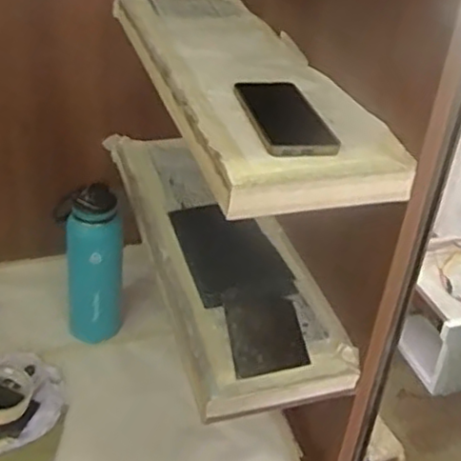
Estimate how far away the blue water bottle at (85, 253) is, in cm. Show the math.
Opposite edges: (84, 186), (104, 341)
True size across the line of sight: about 25.9 cm
Size in pixels = sqrt((104 - 84)^2 + (341 - 186)^2) = 156 px
Focal length: about 640 px
Distance = focal length * true size / size in pixels = 640 * 25.9 / 156 = 106.3 cm
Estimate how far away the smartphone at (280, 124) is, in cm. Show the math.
Opposite edges: (234, 85), (338, 152)
True size across the line of sight: about 13.9 cm
Size in pixels = sqrt((338 - 234)^2 + (152 - 85)^2) = 124 px
Distance = focal length * true size / size in pixels = 640 * 13.9 / 124 = 71.7 cm
